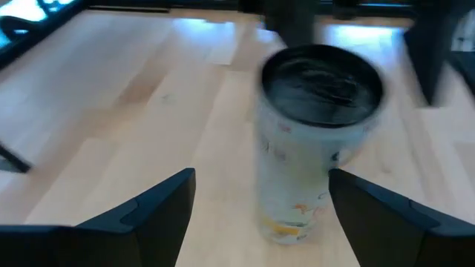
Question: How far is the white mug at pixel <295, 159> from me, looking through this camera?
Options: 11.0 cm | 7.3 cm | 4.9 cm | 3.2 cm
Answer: 11.0 cm

